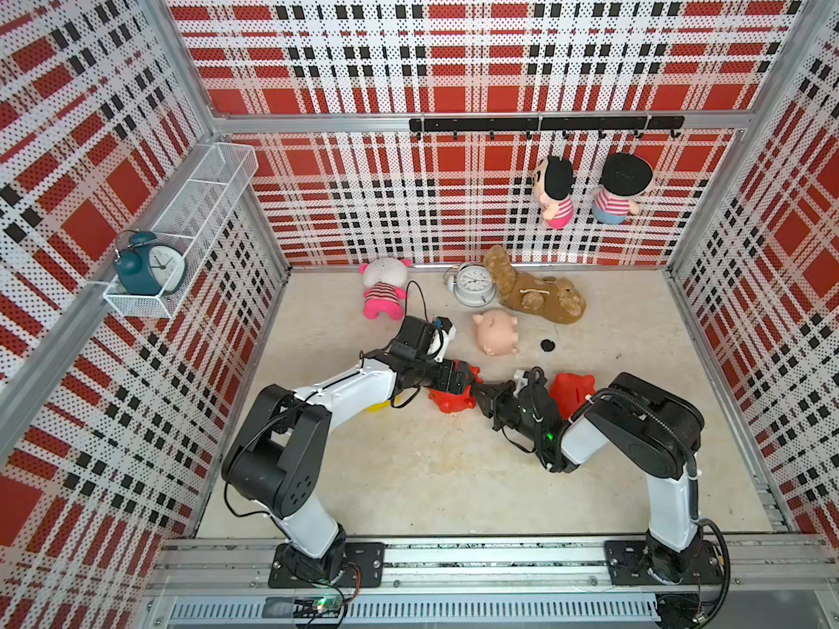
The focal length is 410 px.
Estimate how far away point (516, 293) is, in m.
1.058
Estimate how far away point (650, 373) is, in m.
1.014
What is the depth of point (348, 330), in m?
1.102
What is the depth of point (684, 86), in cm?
87.0
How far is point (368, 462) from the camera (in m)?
0.883
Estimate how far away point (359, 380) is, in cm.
59.4
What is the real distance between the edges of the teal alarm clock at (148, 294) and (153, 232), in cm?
10.4
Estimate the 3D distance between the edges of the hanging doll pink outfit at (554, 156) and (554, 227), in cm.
16.6
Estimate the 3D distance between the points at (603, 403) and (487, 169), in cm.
68.5
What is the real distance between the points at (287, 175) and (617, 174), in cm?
80.0
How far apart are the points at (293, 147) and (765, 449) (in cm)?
128.4
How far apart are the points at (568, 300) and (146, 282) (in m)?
0.837
